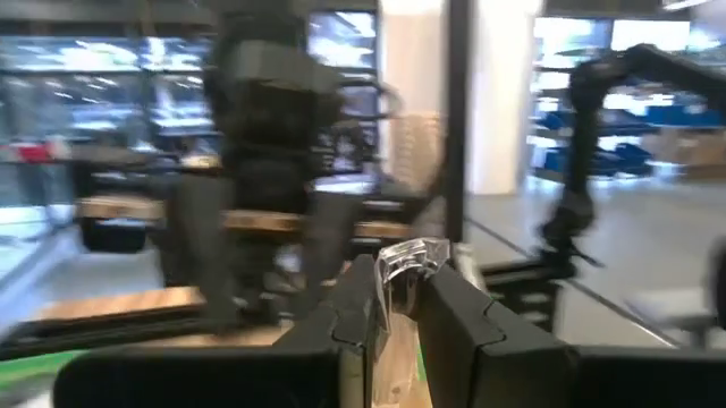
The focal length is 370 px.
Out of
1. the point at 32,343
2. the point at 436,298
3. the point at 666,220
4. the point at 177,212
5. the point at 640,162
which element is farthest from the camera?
the point at 640,162

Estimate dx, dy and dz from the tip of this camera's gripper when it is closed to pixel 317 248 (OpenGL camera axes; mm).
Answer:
(-35, -2, -79)

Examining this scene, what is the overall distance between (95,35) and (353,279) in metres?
4.804

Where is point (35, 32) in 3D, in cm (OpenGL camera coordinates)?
(-322.3, 171.6, -356.2)

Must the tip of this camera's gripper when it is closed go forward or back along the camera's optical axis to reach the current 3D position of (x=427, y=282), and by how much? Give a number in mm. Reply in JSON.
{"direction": "back", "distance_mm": 21}

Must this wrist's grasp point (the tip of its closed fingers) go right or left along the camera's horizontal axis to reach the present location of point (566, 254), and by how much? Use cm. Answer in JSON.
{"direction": "right", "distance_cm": 38.9}

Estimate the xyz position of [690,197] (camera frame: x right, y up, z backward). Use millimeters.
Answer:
(3834, 116, -4286)

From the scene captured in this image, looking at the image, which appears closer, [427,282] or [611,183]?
[427,282]

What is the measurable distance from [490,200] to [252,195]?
13.979ft

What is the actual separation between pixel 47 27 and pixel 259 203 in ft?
16.031

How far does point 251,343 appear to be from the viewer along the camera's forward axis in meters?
0.569

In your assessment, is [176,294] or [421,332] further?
[176,294]

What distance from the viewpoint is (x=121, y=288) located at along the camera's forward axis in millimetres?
2595

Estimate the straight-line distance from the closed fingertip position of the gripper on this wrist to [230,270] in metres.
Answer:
0.094

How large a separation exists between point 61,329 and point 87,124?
415.8cm

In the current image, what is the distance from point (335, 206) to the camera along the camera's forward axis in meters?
0.197

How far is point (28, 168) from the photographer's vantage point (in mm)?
3744

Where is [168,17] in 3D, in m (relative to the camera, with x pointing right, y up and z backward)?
(-2.006, 1.938, -3.704)

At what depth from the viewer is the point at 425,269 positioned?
3.72 inches

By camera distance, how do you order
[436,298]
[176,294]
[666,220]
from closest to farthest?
[436,298]
[176,294]
[666,220]

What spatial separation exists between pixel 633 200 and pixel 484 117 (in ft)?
6.757

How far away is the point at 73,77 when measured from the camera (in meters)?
3.688

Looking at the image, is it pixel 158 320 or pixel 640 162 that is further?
pixel 640 162

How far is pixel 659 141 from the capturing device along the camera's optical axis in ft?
13.721

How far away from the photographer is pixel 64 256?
3197 millimetres

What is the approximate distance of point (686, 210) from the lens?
12.604ft

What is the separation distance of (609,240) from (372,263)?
3705 mm
